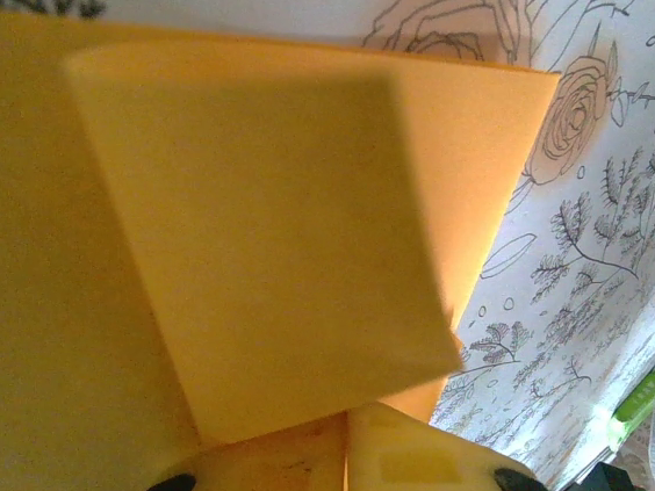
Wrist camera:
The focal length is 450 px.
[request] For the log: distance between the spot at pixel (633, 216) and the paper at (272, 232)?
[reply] That's roughly 142 millimetres.
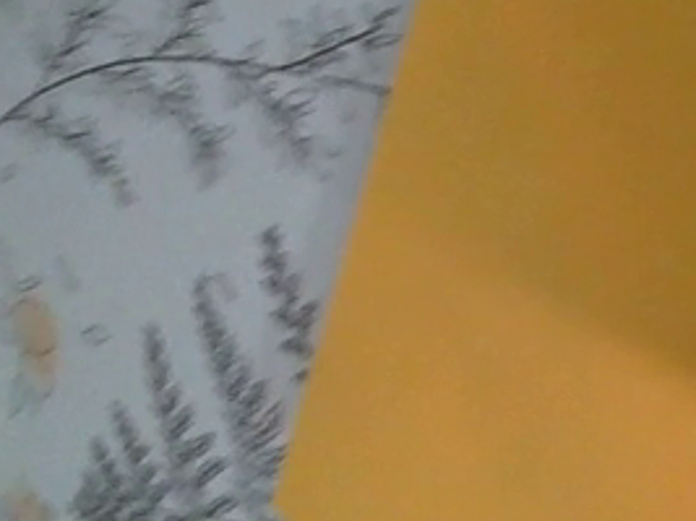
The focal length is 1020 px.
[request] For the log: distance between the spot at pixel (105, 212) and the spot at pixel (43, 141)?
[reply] That's roughly 19 millimetres.
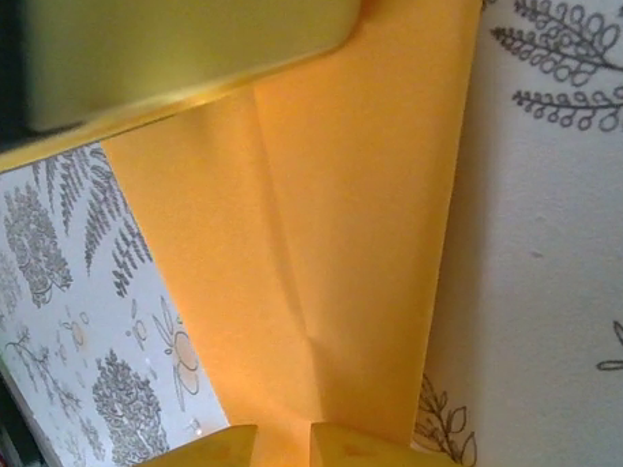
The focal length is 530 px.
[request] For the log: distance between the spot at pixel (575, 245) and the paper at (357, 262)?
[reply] That's roughly 29 millimetres.
